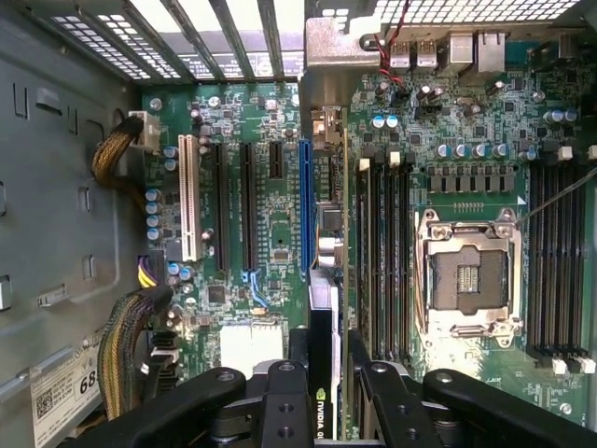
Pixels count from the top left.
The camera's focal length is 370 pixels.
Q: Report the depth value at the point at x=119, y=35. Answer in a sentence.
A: The z-distance from the camera to the point at x=119, y=35 is 7.1 in.
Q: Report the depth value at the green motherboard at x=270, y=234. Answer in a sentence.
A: The z-distance from the camera to the green motherboard at x=270, y=234 is 10.3 in.
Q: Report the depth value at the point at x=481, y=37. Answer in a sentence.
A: The z-distance from the camera to the point at x=481, y=37 is 8.9 in.
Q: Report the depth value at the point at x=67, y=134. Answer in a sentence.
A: The z-distance from the camera to the point at x=67, y=134 is 7.4 in.
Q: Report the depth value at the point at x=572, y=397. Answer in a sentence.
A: The z-distance from the camera to the point at x=572, y=397 is 10.6 in.
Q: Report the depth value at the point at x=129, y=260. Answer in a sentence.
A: The z-distance from the camera to the point at x=129, y=260 is 9.7 in.
